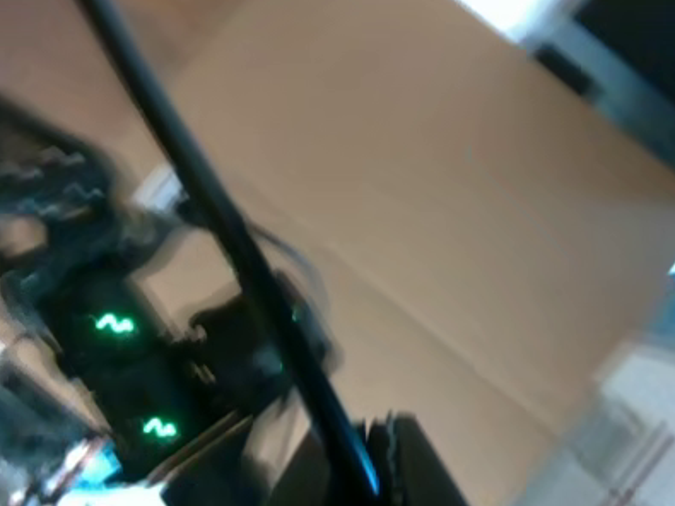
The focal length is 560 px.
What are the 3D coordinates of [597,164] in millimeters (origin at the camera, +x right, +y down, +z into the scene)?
(377, -128, 784)

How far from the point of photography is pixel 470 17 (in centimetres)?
80.6

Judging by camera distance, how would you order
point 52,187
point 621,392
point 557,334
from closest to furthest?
point 52,187 → point 557,334 → point 621,392

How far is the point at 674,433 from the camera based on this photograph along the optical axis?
2.375 m

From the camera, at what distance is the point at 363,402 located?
78.2 cm

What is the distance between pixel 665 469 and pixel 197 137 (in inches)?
105.51

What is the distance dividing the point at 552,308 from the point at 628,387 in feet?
6.306

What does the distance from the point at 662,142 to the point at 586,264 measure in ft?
0.719

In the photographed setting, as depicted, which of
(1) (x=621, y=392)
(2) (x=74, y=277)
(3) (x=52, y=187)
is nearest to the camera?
(3) (x=52, y=187)

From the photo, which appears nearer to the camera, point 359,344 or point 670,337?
point 359,344

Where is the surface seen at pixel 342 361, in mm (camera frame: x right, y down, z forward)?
(8, 153, 785)

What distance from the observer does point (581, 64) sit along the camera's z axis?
784 mm

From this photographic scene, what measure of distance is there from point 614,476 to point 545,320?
2419mm

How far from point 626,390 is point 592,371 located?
195.7cm

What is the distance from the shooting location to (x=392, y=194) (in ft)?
2.611

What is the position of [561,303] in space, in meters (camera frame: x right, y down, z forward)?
(0.319, 0.072, 0.774)

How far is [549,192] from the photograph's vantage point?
0.785 m

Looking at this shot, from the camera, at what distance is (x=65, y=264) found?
284 mm

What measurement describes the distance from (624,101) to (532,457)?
0.530 m

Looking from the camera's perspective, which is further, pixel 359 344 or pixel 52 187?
pixel 359 344

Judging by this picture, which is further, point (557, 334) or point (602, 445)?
point (602, 445)

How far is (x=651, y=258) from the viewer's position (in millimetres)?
770

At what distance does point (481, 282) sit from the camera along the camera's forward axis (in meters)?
0.782
